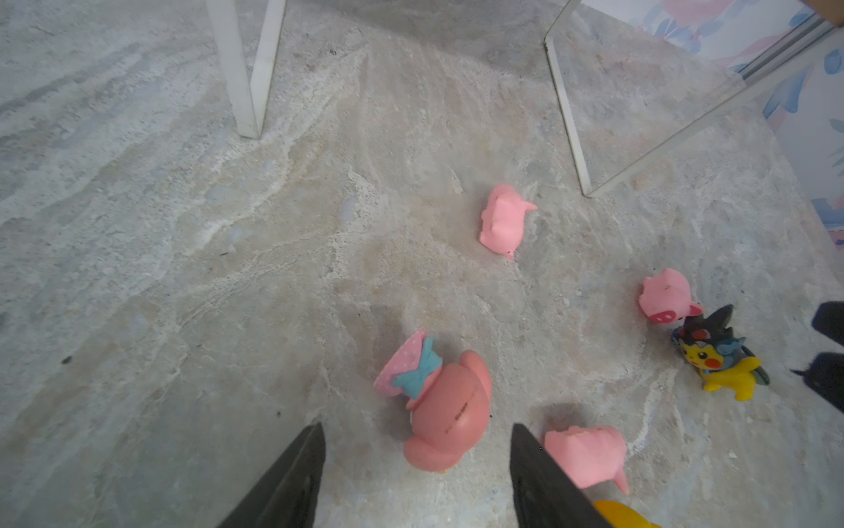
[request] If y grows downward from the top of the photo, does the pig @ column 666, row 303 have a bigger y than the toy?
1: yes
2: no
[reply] 1
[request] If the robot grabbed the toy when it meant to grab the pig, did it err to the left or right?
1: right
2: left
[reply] 2
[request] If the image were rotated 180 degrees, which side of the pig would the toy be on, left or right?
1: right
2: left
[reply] 1
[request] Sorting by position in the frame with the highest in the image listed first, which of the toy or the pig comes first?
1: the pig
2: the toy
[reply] 2
